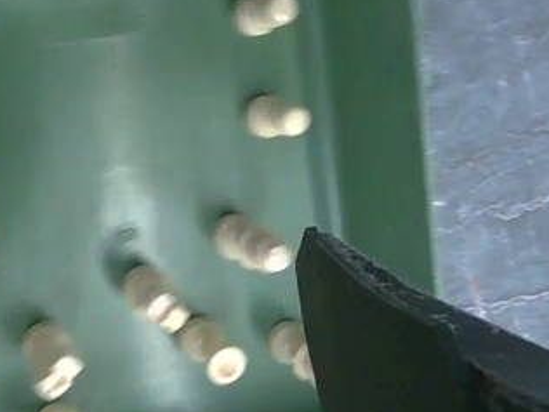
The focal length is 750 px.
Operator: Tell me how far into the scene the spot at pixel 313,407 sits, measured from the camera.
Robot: Close to 323 millimetres.
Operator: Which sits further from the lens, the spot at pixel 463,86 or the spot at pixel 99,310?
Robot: The spot at pixel 463,86, it's more distant.
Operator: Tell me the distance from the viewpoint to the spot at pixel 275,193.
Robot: Its depth is about 301 millimetres.
